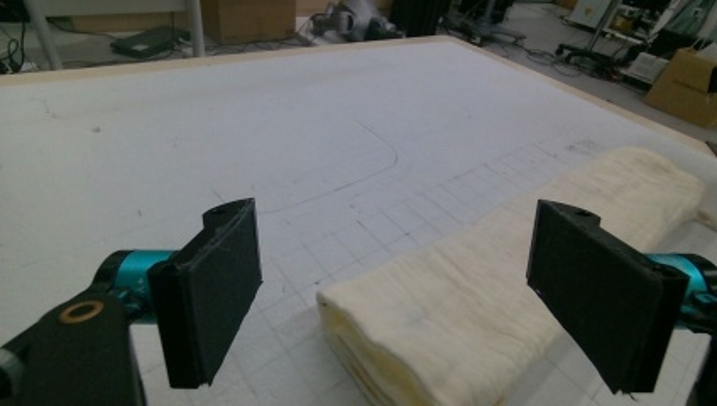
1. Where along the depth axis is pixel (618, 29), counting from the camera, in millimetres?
3422mm
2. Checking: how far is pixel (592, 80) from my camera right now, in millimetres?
2779mm
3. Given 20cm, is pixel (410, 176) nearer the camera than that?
No
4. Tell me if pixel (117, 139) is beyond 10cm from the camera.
Yes
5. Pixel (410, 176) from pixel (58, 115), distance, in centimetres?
26.4cm
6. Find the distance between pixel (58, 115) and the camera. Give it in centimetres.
26.8cm
